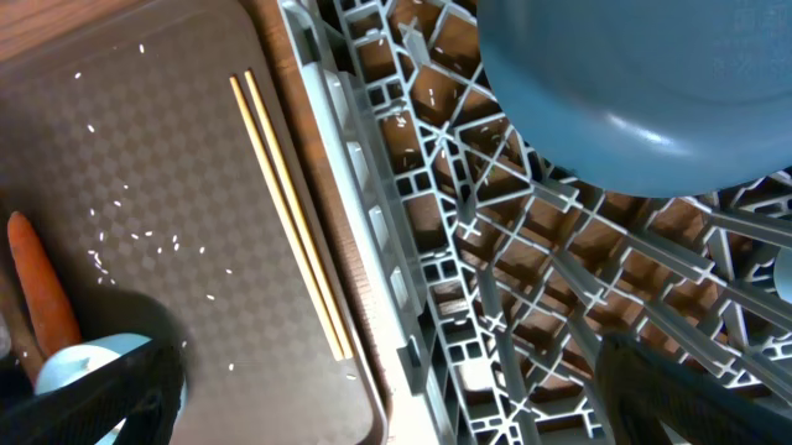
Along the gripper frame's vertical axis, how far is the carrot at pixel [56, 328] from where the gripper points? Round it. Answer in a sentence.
The up/down offset of the carrot at pixel [56, 328] from the tool axis, in the end effector's frame, is 6 inches down.
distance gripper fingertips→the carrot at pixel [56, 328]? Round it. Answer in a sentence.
The separation between the fingertips and the carrot at pixel [56, 328] measures 15 inches.
